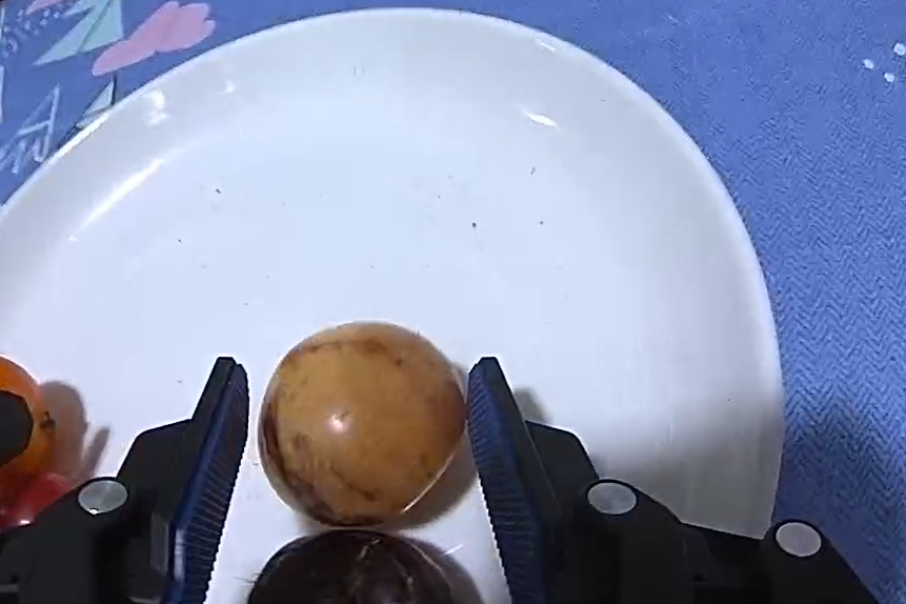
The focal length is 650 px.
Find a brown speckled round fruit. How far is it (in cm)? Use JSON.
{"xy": [362, 417], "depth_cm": 11.1}
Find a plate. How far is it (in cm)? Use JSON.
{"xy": [461, 180], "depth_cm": 18.5}
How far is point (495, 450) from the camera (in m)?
0.094
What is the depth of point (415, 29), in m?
0.199
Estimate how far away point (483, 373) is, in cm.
10.9
